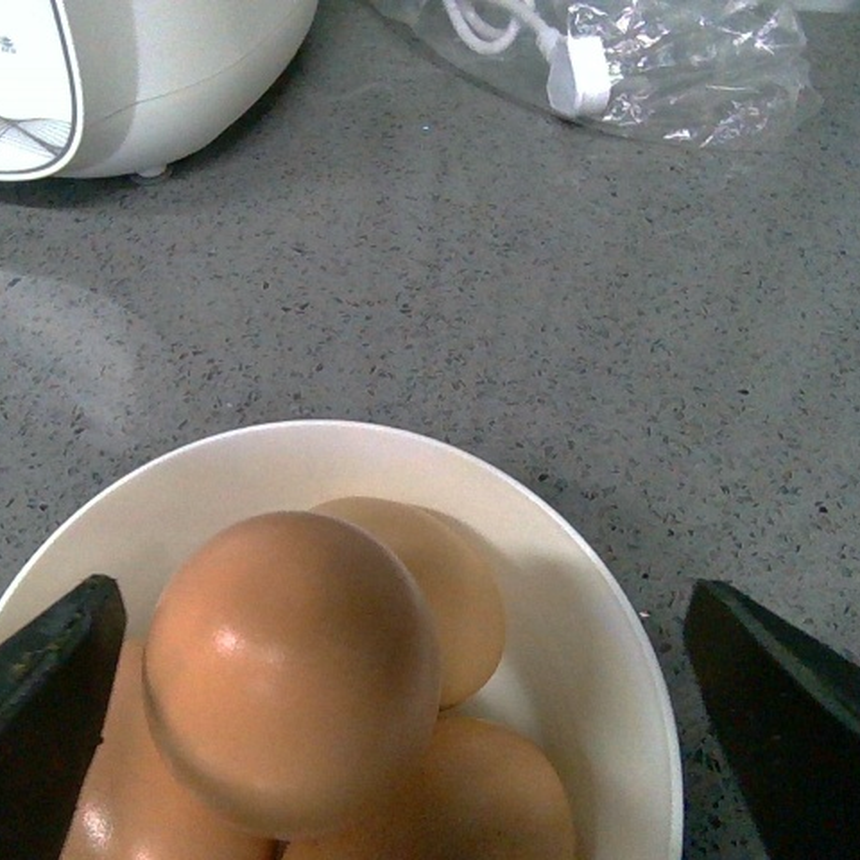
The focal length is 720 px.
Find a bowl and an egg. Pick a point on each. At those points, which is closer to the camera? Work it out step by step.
Bowl: pixel (577, 685), depth ≈ 12.8 cm
Egg: pixel (294, 658), depth ≈ 8.3 cm
Depths: 8.3 < 12.8
Answer: egg
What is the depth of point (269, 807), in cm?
8.5
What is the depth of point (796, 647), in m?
0.08
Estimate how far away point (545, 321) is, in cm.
23.9
